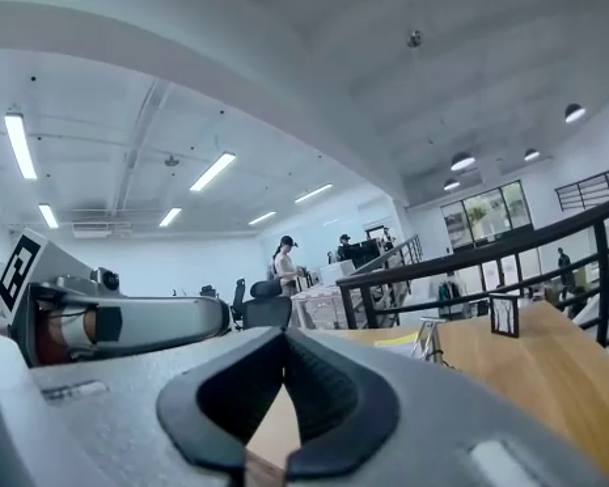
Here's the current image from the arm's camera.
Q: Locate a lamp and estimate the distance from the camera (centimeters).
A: x=431, y=341, 38.8 centimeters
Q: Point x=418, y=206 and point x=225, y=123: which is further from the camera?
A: point x=418, y=206
